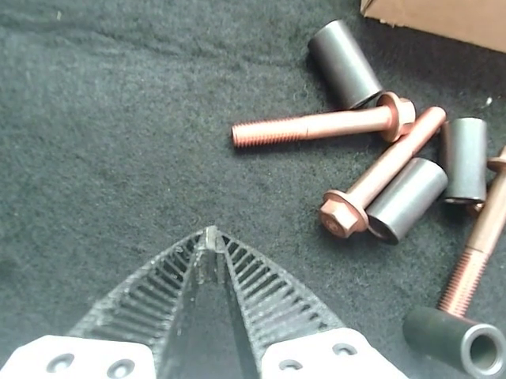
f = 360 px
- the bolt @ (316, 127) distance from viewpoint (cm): 14.7
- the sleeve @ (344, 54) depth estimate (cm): 14.8
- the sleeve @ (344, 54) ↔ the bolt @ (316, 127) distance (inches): 1.3
